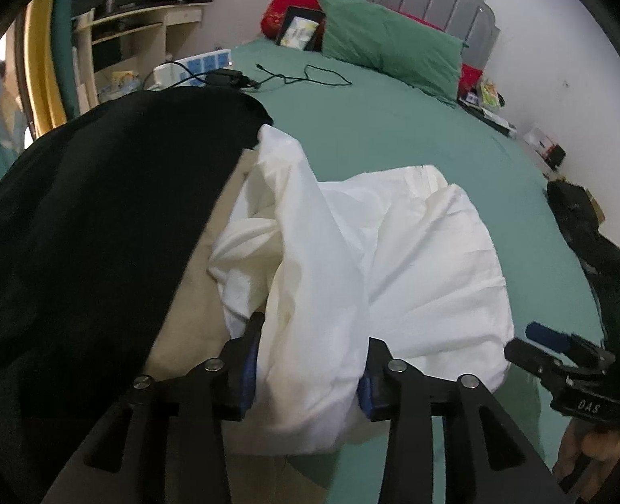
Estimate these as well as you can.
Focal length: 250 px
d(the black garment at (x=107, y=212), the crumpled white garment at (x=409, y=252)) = 17.2 centimetres
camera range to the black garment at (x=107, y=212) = 8.8 centimetres
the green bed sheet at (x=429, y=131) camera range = 47.6 centimetres
